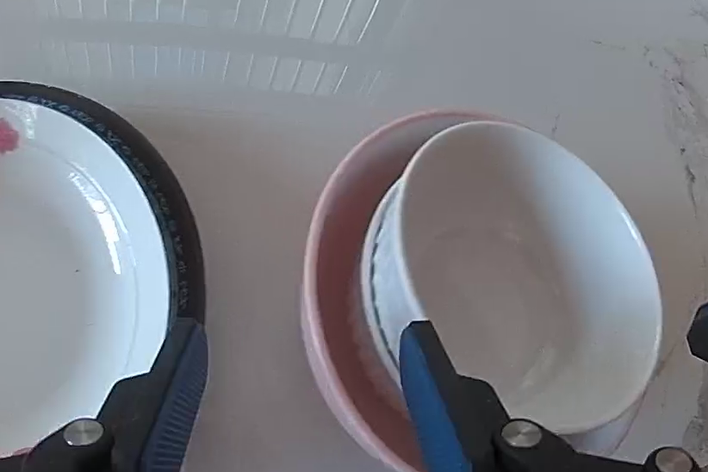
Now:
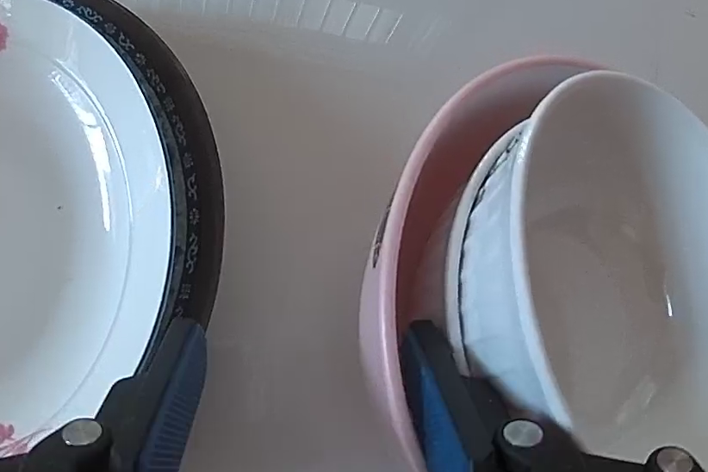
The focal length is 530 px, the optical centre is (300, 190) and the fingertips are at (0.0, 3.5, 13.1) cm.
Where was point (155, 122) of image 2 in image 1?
[147, 199]
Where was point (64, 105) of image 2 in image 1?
[72, 190]
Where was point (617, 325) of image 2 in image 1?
[517, 315]
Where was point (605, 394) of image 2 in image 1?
[514, 362]
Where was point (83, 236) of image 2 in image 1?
[99, 291]
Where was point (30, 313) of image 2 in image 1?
[63, 354]
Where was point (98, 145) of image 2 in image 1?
[106, 221]
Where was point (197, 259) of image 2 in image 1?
[188, 298]
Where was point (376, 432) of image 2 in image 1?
[336, 431]
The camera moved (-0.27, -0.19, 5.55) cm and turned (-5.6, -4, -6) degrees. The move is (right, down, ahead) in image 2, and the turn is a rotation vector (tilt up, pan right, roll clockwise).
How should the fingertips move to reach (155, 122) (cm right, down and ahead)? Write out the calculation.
Match in image 1: (147, 199)
Lens distortion: small
Corrected for the turn = (147, 199) rotated by (5.6, 4, 6) degrees = (188, 134)
Parallax in x = 188 - 155 = 33 px
Pixels from centre = 188 - 300 = -112 px
Depth = (focal length · move right - pixels from centre · move ahead) / parallax = (530 · (-0.27) - (-112) · 5.55) / 33 = (-143.1 - (-621.6)) / 33 = 478.5 / 33 = 14.5 cm
Right of the camera = (x - centre x) · depth / focal length = (155 - 300) · 14.5 / 530 = -4.0 cm
Down from the camera = (y - centre y) · depth / focal length = (122 - 190) · 14.5 / 530 = -1.9 cm
From the fingertips = (right, down, depth) - fingertips = (-4.0, -1.9, 14.5) - (0.0, 3.5, 13.1) = (-4.0, -5.4, 1.4) cm
Is that point where the fingertips would close? no
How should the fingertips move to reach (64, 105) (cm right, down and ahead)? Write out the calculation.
Match in image 1: (72, 190)
Lens distortion: noticeable, but triangulation still works here
Corrected for the turn = (72, 190) rotated by (5.6, 4, 6) degrees = (117, 117)
Parallax in x = 117 - 64 = 53 px
Pixels from centre = 117 - 300 = -183 px
Depth = (focal length · move right - pixels from centre · move ahead) / parallax = (530 · (-0.27) - (-183) · 5.55) / 53 = (-143.1 - (-1015.65)) / 53 = 872.55 / 53 = 16.5 cm
Right of the camera ≈ -8.0 cm
Down from the camera ≈ -2.9 cm
From the fingertips = (right, down, depth) - fingertips = (-8.0, -2.9, 16.5) - (0.0, 3.5, 13.1) = (-8.0, -6.4, 3.4) cm
Is that point where the fingertips would close? no
